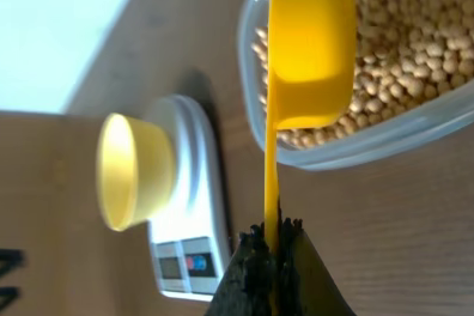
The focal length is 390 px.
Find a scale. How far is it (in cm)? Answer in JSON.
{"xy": [188, 226], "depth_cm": 39.9}
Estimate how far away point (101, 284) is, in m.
0.731
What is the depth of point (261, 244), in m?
0.082
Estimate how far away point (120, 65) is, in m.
0.695
